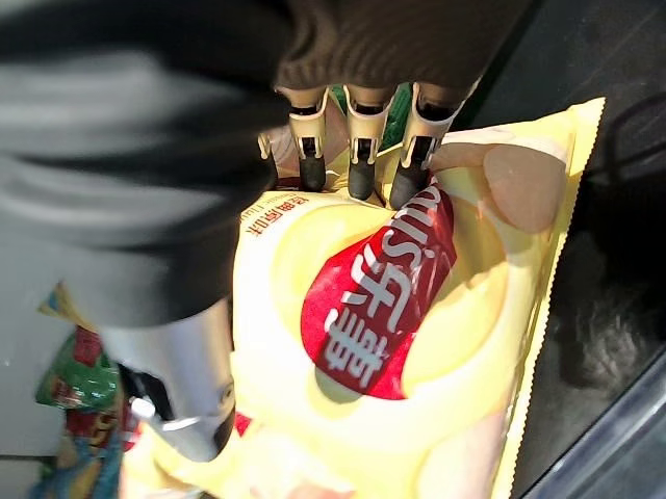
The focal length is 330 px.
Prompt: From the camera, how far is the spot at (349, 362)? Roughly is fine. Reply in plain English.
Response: Measured from the camera, the spot at (349, 362) is 12 cm away.

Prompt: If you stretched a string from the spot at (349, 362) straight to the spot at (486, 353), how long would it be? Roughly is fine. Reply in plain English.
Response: Going straight from the spot at (349, 362) to the spot at (486, 353) covers 5 cm.

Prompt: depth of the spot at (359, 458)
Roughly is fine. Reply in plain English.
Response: The estimated depth of the spot at (359, 458) from the camera is 12 cm.

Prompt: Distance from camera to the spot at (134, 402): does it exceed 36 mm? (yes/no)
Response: yes

